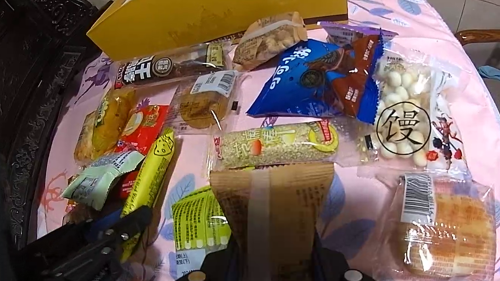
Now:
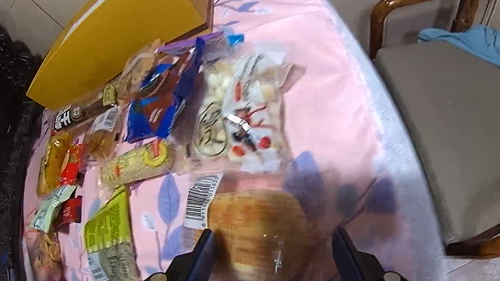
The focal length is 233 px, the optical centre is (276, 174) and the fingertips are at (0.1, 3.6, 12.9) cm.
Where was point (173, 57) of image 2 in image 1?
[331, 37]
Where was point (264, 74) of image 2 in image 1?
[445, 90]
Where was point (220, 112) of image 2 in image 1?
[424, 115]
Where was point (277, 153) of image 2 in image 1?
[462, 165]
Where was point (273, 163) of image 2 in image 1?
[459, 173]
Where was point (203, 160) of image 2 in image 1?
[383, 156]
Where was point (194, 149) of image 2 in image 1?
[374, 143]
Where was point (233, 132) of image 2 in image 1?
[435, 138]
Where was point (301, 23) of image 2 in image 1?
[444, 49]
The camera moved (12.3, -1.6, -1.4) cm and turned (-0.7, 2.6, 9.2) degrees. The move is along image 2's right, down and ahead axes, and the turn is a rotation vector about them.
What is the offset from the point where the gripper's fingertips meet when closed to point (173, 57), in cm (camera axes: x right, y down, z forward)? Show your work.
Match in image 1: (331, 37)
Lens distortion: too large to triangulate
Depth by eye: about 19.2 cm
Right of the camera: about -10.1 cm
Down from the camera: about -11.6 cm
From the fingertips = (right, down, depth) - fingertips = (-10.1, -11.6, 19.2) - (0.1, 3.6, 12.9) = (-10.2, -15.2, 6.3) cm
Is that point where the fingertips would close? no
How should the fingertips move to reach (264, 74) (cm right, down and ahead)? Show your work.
Match in image 1: (445, 90)
Lens distortion: too large to triangulate
Depth by eye: about 15.4 cm
Right of the camera: about -0.9 cm
Down from the camera: about -7.1 cm
From the fingertips = (right, down, depth) - fingertips = (-0.9, -7.1, 15.4) - (0.1, 3.6, 12.9) = (-1.0, -10.7, 2.5) cm
Is that point where the fingertips would close? no
